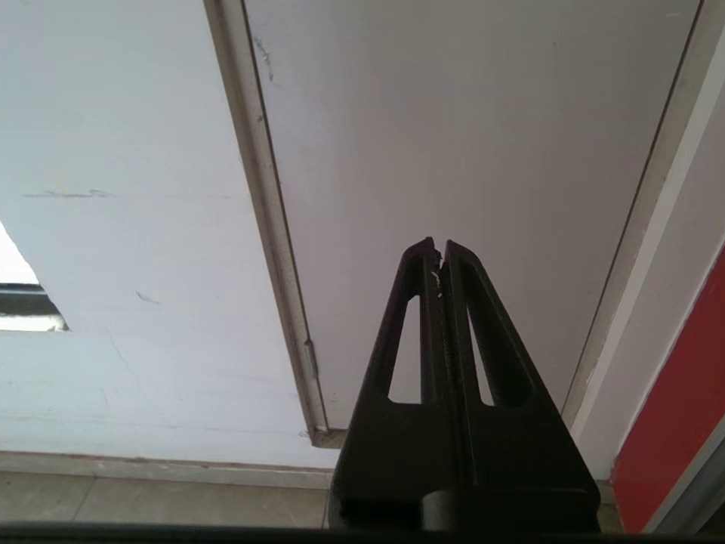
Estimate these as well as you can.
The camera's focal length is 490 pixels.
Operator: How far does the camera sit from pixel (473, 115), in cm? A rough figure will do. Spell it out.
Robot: Sixty centimetres.
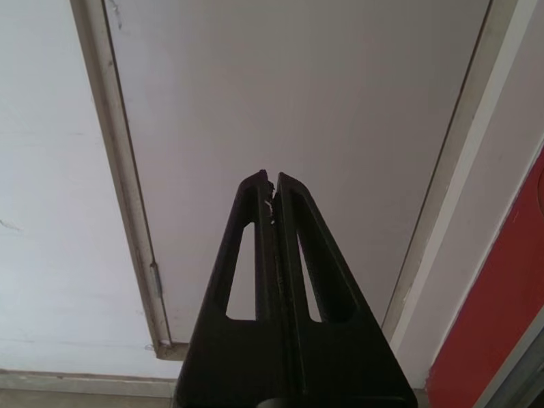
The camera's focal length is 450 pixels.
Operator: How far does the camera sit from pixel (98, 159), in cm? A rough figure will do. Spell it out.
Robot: Sixty-nine centimetres.
